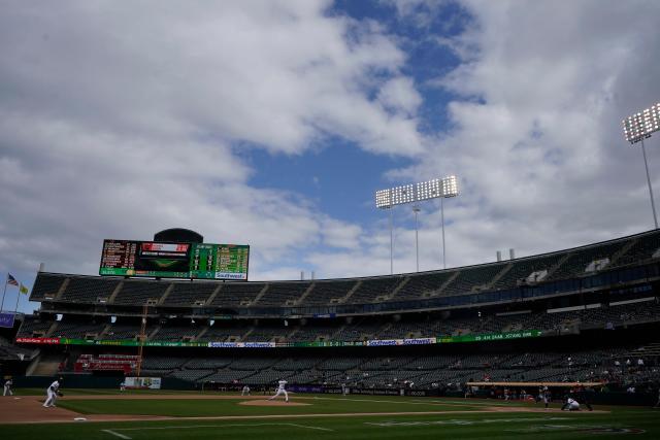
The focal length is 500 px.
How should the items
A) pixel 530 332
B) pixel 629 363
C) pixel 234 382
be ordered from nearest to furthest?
1. pixel 629 363
2. pixel 530 332
3. pixel 234 382

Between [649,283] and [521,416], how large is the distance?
3956 centimetres

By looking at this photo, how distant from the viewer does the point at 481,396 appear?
5581 centimetres

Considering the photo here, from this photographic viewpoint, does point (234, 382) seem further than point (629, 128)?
Yes

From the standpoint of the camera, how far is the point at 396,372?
235ft

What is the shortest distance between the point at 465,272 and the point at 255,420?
59119 millimetres

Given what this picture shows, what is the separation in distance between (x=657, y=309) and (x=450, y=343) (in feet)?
92.4

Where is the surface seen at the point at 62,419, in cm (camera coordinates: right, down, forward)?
(-1304, 975, 2416)

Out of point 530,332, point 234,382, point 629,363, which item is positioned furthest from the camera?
point 234,382

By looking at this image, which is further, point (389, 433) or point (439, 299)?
point (439, 299)

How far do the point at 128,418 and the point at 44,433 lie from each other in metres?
7.48

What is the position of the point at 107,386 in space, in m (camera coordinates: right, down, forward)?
(-30.40, 22.85, 67.81)

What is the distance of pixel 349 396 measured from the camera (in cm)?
5909

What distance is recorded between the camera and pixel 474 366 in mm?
66812

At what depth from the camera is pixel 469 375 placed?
6388 centimetres

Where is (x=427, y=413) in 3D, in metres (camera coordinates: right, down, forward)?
(5.98, 11.90, 30.42)

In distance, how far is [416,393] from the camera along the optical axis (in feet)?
202

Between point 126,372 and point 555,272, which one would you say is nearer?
point 555,272

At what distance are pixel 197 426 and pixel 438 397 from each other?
4156 cm

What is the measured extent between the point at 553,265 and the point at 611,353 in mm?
14446

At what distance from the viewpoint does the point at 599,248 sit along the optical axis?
210ft

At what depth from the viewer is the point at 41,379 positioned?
65.4 metres

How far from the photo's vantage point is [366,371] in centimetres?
7419
